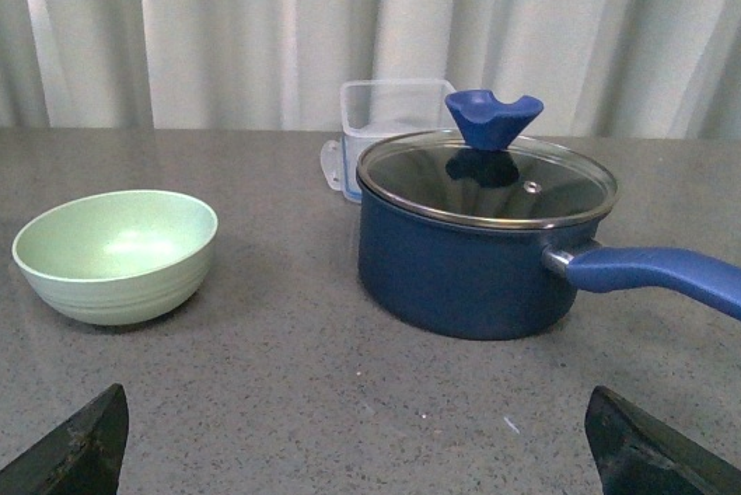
**Question:** need width of the green bowl at 114,260
**Answer:** about 4.8 in

**Question:** What's the depth to the green bowl at 114,260?
**Answer:** about 16.6 in

